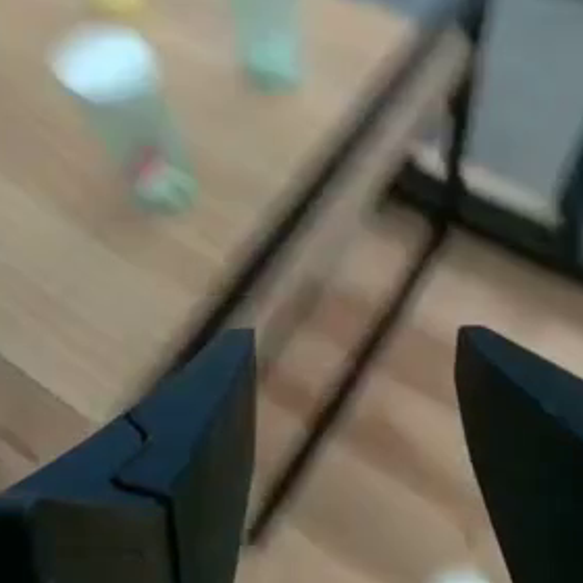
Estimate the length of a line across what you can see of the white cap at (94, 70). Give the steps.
True span ≈ 2.6 cm
Opposite edges: (69, 88), (141, 39)
Span in pixels = sqrt((141 - 69)^2 + (88 - 39)^2) = 87 px
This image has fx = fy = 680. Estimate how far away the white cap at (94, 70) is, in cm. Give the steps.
Depth = focal length * true span / span in pixels = 680 * 2.6 / 87 = 20.3 cm
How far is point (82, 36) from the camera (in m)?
0.29
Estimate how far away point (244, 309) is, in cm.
21.9
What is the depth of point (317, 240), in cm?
24.1
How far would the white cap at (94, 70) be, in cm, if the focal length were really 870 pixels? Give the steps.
Depth = focal length * true span / span in pixels = 870 * 2.6 / 87 = 26.0 cm
